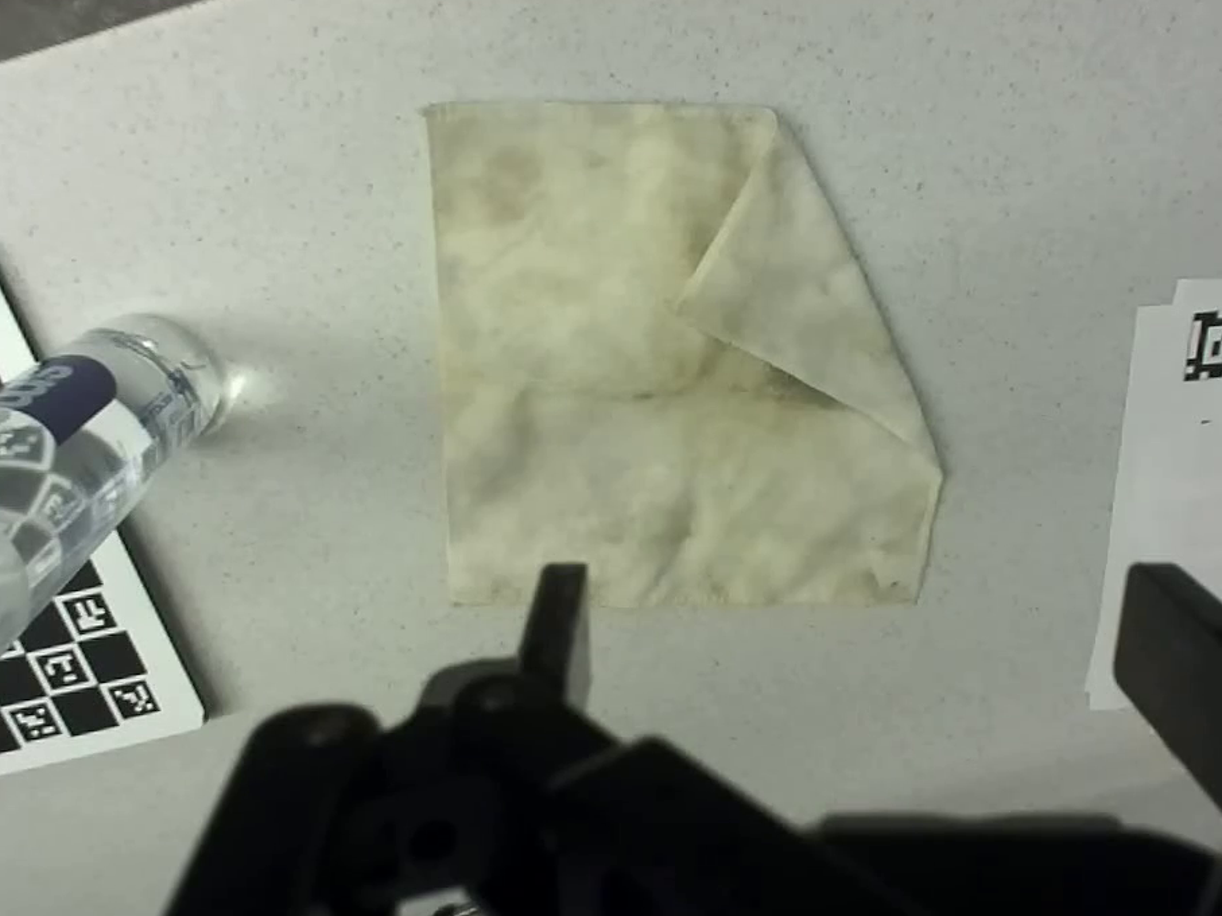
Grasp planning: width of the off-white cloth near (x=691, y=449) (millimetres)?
about 245 mm

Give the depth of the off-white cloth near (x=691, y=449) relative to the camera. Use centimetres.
about 55.6 cm

